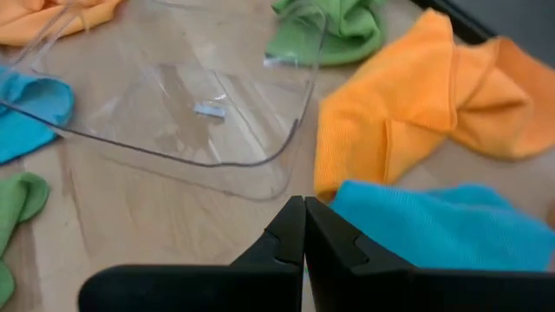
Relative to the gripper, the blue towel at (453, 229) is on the right.
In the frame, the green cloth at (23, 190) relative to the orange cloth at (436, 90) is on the left.
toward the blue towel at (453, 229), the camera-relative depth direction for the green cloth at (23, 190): closer
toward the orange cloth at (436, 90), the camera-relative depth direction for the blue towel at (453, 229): farther
